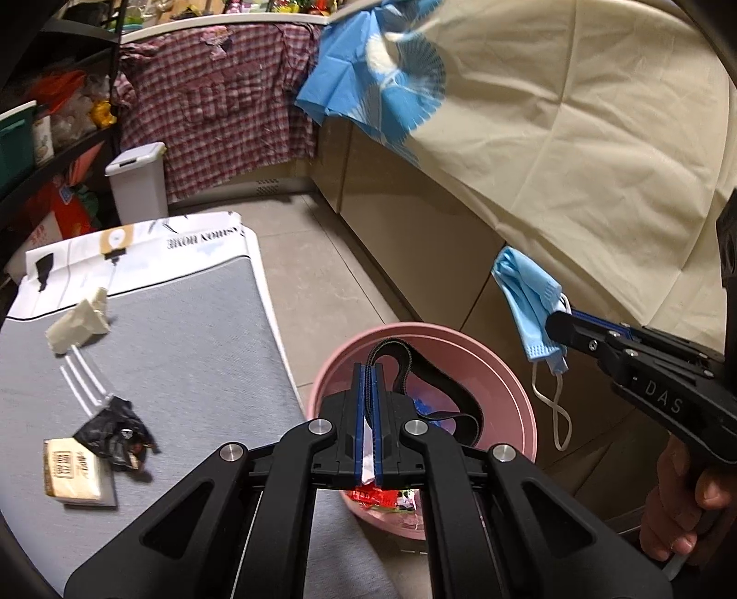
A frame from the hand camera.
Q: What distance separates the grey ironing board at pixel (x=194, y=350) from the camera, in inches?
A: Roughly 8.6 in
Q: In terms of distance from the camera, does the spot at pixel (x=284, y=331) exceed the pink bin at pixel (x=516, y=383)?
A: Yes
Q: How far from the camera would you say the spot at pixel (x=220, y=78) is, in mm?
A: Roughly 671 mm
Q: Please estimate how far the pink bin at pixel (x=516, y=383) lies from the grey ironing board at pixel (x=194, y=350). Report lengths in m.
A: Roughly 0.349 m
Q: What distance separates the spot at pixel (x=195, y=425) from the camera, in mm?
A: Roughly 171 mm
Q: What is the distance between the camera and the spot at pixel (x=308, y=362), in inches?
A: Roughly 24.0 in
